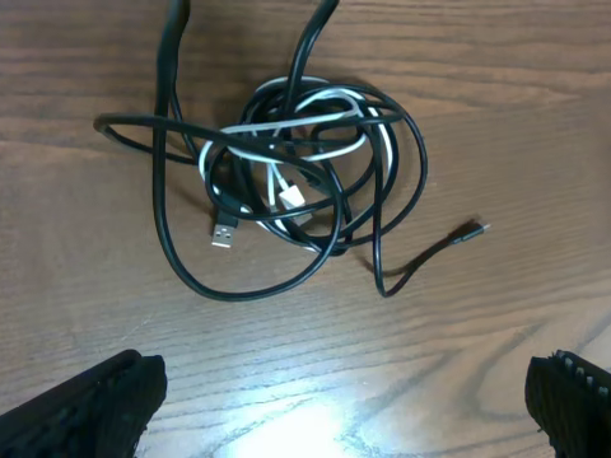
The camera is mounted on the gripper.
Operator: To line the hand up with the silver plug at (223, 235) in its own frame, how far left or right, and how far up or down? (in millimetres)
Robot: Go 78 mm to the left and 46 mm down.
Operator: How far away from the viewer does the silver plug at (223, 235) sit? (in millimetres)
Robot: That's 260 mm.
